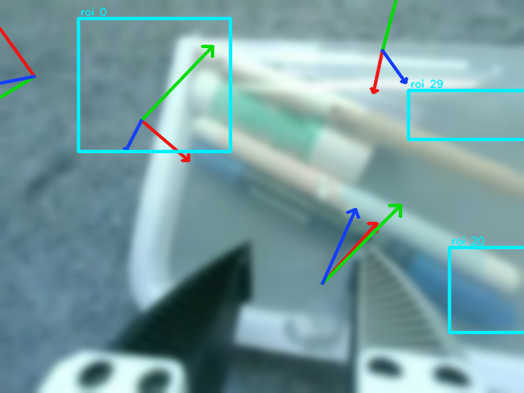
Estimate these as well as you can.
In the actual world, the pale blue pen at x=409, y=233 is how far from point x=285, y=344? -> 0.062 metres.
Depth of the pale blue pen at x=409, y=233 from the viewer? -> 0.137 metres.
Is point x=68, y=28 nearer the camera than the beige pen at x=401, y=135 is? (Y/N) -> N.
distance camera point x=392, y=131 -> 0.145 metres.
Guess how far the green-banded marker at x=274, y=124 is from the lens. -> 0.150 metres.
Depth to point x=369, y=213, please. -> 0.140 metres.
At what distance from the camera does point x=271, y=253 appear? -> 0.154 metres.
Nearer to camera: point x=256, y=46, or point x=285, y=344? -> Point x=285, y=344.
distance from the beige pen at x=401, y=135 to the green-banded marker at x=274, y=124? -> 0.050 metres.
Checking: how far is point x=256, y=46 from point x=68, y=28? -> 0.107 metres.
